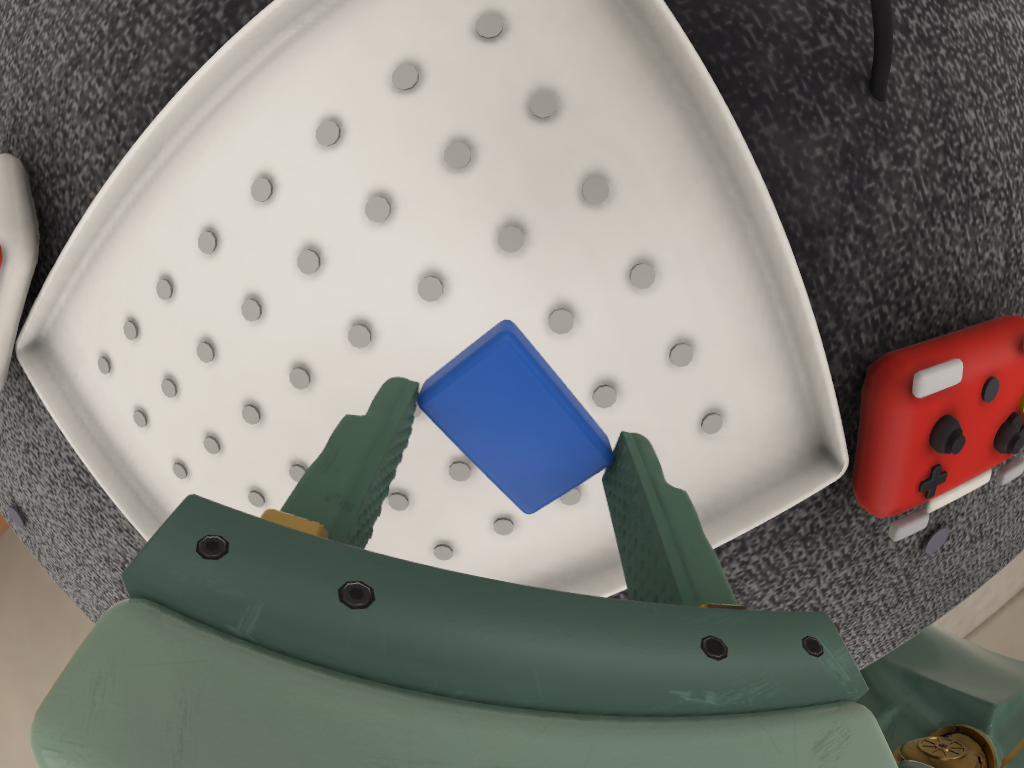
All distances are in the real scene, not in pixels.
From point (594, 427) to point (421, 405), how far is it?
5.3 cm

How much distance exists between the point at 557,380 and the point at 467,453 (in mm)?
35

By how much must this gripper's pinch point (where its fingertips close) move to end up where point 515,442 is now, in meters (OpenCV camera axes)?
(0.000, 0.002, -0.010)

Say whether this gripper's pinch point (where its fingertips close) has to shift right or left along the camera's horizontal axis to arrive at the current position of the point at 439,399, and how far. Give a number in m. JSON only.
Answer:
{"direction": "left", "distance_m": 0.022}

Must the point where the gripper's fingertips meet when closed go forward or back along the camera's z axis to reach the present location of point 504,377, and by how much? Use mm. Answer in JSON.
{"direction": "back", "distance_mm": 19}

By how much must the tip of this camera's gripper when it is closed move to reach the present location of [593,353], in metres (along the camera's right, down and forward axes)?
(0.038, -0.030, 0.074)

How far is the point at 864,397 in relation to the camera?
8.57 inches

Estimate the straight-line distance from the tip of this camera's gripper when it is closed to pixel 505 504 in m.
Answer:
0.121

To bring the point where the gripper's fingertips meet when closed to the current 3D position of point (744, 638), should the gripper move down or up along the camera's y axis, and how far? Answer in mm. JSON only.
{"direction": "down", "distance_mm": 23}

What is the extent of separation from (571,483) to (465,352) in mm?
52

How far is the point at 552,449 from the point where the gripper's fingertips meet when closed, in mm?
15

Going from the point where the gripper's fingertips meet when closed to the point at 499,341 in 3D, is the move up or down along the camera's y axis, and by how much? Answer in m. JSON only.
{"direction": "up", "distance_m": 0.027}

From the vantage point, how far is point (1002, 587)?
1.424 meters

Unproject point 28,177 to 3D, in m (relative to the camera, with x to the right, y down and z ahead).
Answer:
(-0.326, -0.139, 0.183)

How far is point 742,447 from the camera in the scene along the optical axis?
244mm

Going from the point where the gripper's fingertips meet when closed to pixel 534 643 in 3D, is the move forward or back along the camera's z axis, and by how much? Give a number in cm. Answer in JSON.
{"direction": "back", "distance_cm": 9.8}

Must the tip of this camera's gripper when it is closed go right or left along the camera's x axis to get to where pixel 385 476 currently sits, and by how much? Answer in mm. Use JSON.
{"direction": "left", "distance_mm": 32}

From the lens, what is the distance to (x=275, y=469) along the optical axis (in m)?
0.259

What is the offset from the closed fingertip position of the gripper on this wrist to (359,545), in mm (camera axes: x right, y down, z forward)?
(-32, 17, -60)

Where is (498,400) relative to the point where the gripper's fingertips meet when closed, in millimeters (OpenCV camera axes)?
(-5, -11, -16)
